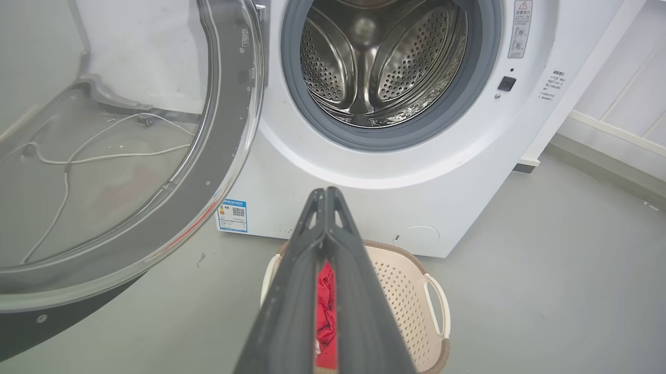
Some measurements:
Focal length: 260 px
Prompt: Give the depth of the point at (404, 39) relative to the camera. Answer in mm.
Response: roughly 747 mm

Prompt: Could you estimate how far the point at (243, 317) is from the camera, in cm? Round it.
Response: roughly 52 cm

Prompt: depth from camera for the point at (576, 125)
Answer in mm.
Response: roughly 1525 mm

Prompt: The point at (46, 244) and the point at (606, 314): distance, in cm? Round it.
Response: roughly 113 cm

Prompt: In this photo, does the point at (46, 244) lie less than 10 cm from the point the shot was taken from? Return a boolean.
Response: false

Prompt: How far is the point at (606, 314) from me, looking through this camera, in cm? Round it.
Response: roughly 65 cm

